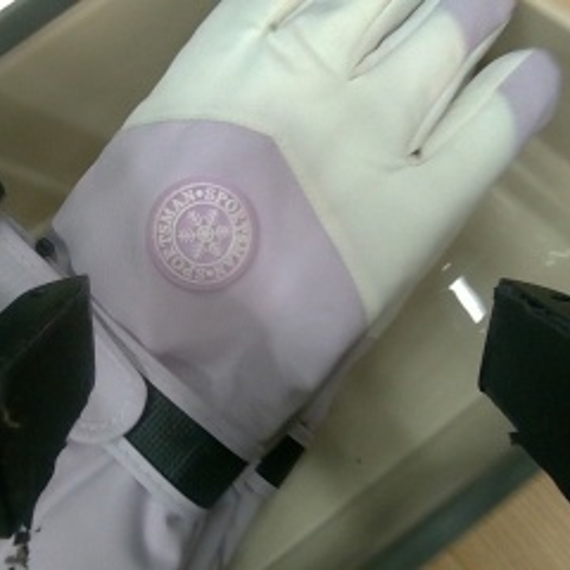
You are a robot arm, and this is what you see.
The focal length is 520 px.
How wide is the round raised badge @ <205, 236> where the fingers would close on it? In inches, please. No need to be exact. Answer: 1 in
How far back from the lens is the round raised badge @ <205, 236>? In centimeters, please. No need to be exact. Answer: 14 cm
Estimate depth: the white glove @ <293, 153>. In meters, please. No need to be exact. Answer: 0.14 m
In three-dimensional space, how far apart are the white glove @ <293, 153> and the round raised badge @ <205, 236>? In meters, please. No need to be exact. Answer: 0.03 m
